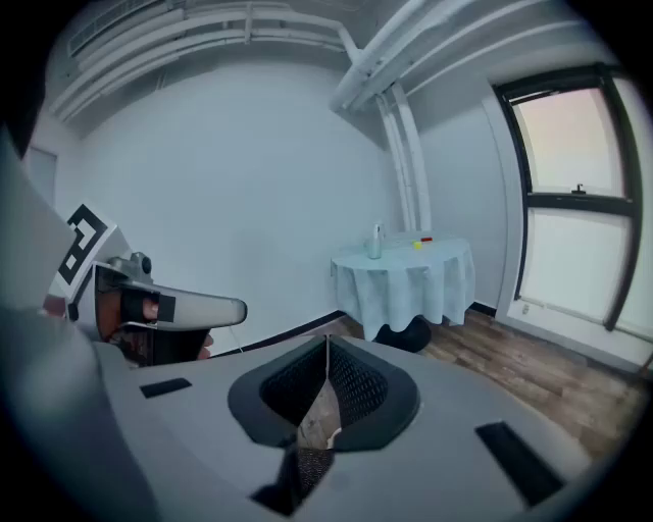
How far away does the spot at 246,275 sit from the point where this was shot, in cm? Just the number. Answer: 109
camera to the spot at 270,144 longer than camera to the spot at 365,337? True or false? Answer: true
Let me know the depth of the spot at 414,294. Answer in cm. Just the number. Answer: 57
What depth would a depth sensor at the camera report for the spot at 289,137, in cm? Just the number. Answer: 102
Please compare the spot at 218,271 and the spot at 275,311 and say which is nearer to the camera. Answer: spot at 218,271
